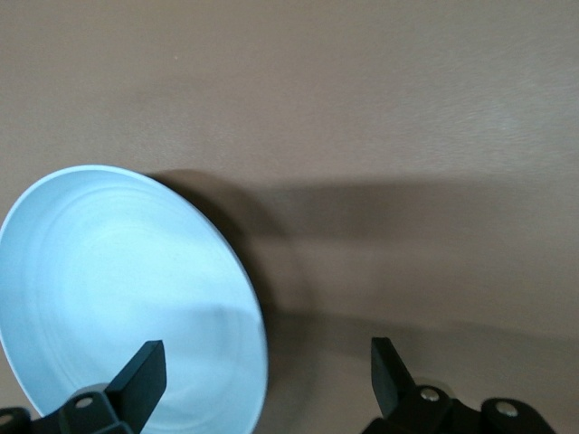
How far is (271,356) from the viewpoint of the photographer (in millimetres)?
203

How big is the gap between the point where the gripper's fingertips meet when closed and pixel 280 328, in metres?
0.035

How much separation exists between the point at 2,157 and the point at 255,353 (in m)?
0.248

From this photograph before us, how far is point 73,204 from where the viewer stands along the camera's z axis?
0.736 ft

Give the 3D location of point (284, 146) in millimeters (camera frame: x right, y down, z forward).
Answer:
(-4, -37, 183)

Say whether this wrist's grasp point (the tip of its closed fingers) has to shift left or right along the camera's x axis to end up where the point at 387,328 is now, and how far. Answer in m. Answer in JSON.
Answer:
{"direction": "right", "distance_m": 0.059}

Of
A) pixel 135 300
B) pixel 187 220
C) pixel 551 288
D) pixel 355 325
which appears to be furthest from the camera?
pixel 135 300

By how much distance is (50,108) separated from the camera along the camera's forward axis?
24.2 centimetres

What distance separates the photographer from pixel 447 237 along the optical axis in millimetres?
160

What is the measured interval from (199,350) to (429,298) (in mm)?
140

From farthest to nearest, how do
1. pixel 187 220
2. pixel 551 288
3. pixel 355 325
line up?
pixel 187 220, pixel 355 325, pixel 551 288

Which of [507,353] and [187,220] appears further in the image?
[187,220]

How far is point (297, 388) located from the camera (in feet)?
0.651

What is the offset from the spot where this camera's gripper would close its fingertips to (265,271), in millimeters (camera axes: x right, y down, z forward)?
(-4, -30, 33)

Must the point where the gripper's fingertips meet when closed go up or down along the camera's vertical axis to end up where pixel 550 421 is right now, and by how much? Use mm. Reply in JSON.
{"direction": "down", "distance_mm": 30}

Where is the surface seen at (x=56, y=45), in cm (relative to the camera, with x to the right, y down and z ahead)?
(-15.7, -11.6, 23.2)

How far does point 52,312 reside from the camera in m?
0.251

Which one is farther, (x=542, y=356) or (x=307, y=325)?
(x=307, y=325)

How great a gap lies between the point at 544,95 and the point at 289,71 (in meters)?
0.112

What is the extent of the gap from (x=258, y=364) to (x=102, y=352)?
5.08 inches

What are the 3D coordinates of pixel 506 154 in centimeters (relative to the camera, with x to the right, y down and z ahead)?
(9.1, -2.7, 14.7)

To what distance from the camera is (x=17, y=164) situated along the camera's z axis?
26.2cm

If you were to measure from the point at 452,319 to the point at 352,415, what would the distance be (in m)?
0.077

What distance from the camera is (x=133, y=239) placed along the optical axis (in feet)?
0.736

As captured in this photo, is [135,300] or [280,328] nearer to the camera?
[280,328]

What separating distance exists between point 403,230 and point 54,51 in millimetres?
252

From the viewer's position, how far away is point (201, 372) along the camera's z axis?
21.8 centimetres
